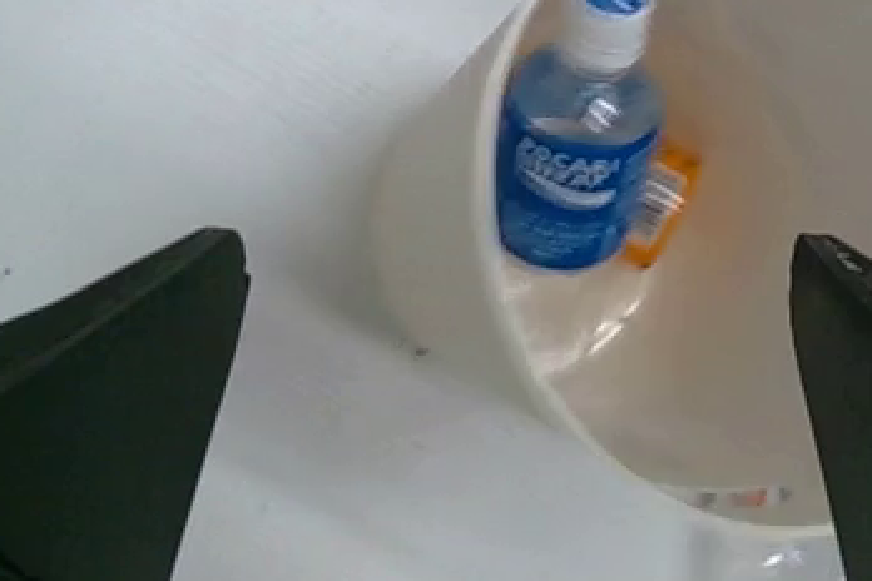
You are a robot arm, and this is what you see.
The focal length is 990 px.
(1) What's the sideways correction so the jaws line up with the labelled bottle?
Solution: 1.6 cm right
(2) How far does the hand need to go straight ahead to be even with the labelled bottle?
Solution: about 14.6 cm
